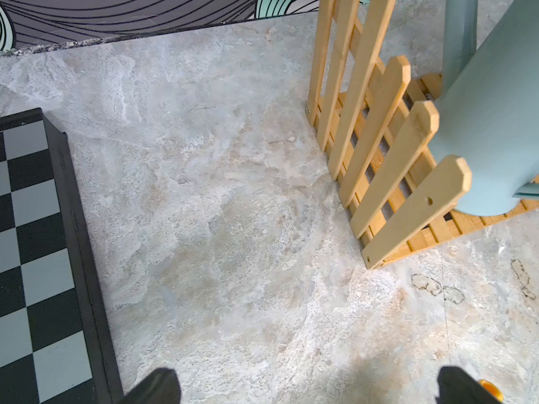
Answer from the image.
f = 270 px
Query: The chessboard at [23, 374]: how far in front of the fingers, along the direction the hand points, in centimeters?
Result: 7.1 centimeters
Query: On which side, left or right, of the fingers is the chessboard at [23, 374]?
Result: left
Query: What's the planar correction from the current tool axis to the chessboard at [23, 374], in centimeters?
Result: left: 21.2 centimeters; down: 9.5 centimeters
